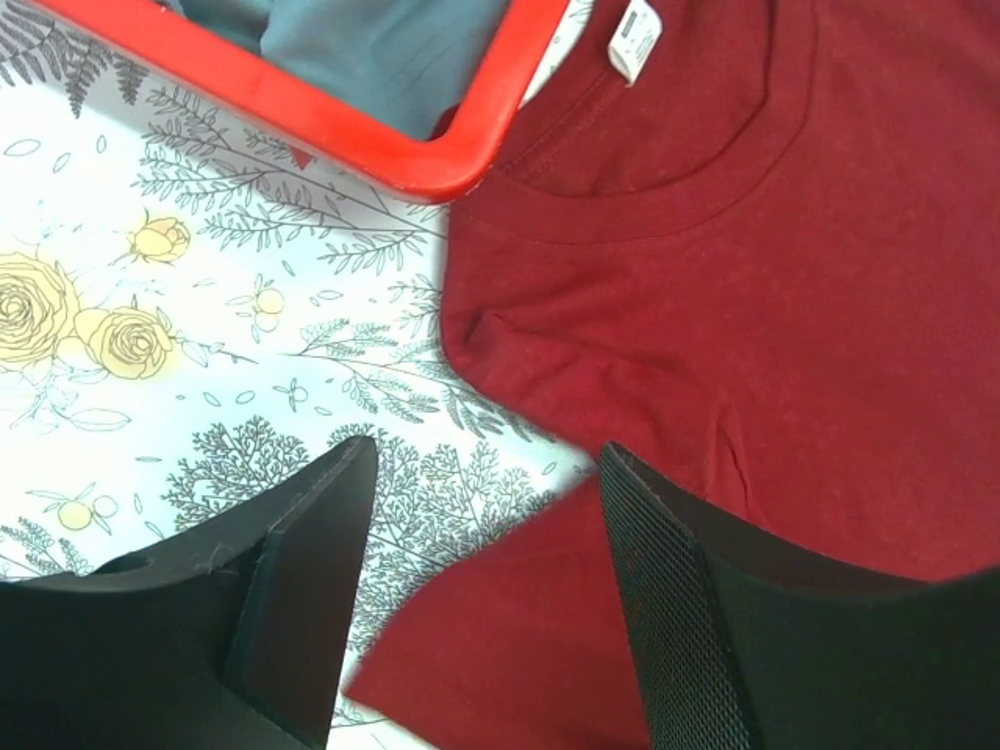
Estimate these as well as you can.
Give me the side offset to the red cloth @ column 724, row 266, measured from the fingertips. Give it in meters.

right 0.099 meters

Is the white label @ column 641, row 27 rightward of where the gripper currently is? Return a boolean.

true

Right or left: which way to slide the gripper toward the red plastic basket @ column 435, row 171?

left

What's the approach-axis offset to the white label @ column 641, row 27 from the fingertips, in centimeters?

17.5 centimeters

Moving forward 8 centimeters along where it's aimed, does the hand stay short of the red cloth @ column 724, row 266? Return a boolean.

true

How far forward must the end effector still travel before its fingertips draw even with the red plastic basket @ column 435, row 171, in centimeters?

6.2 centimeters

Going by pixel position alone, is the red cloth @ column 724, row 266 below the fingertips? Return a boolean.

false

